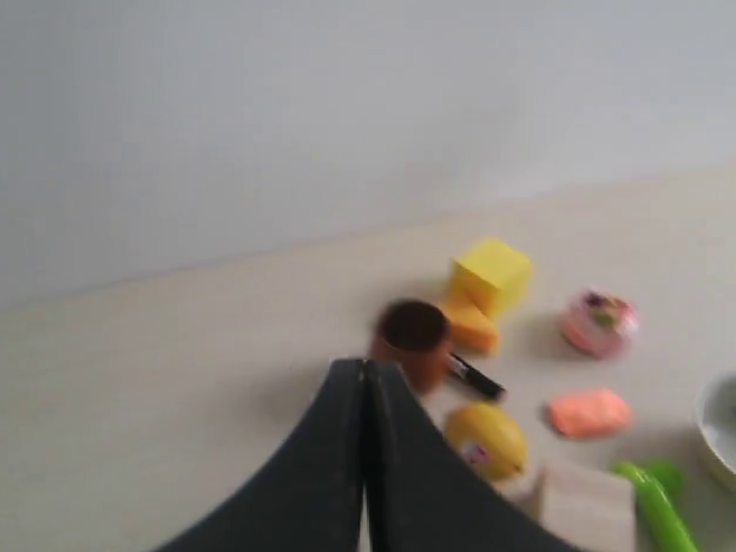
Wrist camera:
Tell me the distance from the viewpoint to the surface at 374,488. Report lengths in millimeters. Looking through the camera, the surface at 374,488 is about 92 mm away.
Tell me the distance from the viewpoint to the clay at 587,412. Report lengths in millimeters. Looking through the camera, the clay at 587,412 is about 517 mm away.
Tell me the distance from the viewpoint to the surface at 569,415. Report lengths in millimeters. Looking through the camera, the surface at 569,415 is about 517 mm away.
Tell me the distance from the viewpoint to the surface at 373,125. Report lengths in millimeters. Looking through the camera, the surface at 373,125 is about 616 mm away.
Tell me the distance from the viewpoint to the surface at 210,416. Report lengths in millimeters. Looking through the camera, the surface at 210,416 is about 521 mm away.
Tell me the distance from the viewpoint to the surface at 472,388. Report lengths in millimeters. Looking through the camera, the surface at 472,388 is about 544 mm away.
